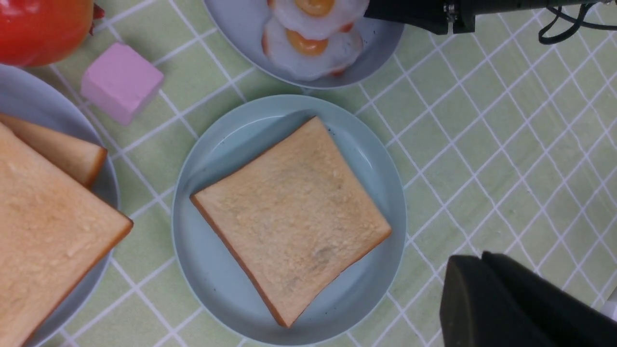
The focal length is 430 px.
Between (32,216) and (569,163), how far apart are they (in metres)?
0.49

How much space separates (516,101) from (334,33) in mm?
217

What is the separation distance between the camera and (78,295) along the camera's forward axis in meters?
0.27

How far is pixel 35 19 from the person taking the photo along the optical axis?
23.1cm

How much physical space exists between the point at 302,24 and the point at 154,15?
0.11 m

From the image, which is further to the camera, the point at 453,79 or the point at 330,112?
the point at 453,79

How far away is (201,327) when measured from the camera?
12.05 inches

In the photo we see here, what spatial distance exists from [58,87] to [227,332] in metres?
0.20

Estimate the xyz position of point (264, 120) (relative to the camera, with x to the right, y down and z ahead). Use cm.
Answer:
(-3.6, -4.5, 33.9)

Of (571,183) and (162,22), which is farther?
(571,183)

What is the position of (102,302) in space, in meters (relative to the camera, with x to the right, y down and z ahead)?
(-0.136, 0.081, 0.285)

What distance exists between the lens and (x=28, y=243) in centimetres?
23.1

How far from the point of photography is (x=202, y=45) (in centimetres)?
33.1

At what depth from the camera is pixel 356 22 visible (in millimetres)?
384

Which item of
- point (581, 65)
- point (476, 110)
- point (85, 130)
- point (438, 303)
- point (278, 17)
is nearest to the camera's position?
point (85, 130)

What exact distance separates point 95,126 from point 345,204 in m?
0.19

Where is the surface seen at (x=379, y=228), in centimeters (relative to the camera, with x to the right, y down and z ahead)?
(5.5, 4.0, 35.0)

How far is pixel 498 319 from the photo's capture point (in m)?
0.09

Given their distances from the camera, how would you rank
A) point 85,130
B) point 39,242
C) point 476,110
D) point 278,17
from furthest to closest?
point 476,110
point 278,17
point 85,130
point 39,242

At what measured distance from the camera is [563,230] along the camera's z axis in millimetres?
456

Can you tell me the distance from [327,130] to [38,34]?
0.647 feet

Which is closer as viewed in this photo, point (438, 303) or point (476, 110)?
point (438, 303)

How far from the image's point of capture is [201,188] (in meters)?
0.32
